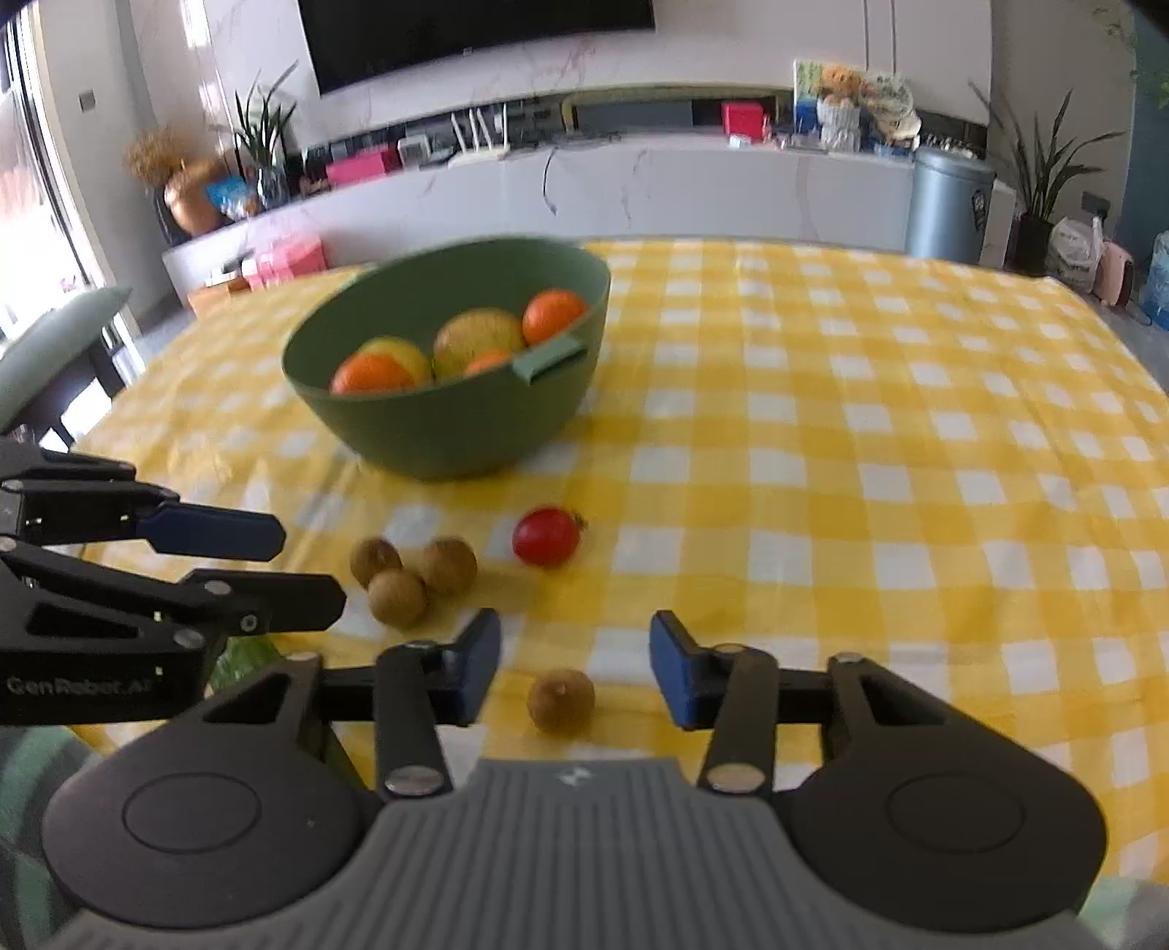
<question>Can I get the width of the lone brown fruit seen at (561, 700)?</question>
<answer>25 mm</answer>
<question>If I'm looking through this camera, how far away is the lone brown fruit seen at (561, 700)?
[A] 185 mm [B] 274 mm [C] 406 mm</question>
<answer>A</answer>
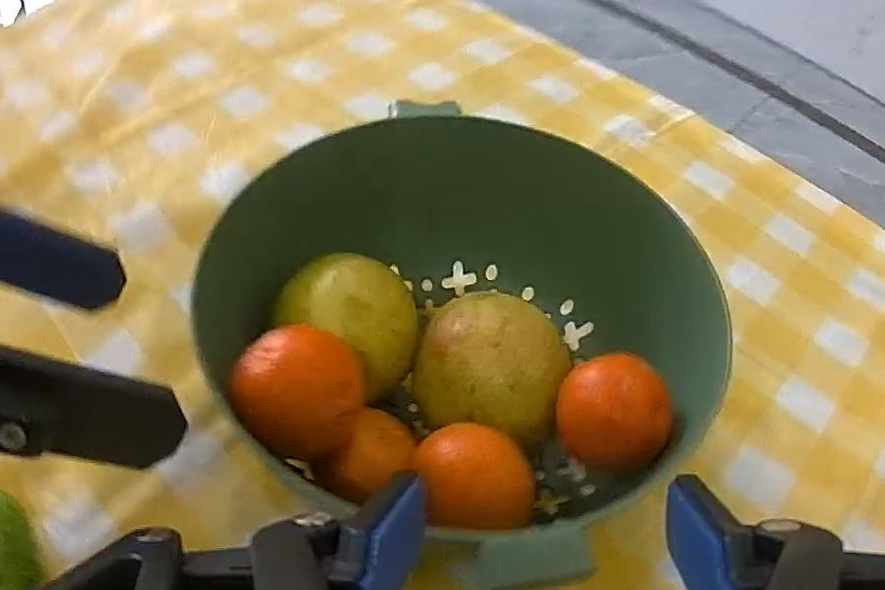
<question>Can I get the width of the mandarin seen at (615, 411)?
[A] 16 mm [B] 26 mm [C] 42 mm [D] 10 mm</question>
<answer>C</answer>
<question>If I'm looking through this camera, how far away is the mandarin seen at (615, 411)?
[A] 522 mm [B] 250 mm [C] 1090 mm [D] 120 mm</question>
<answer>B</answer>
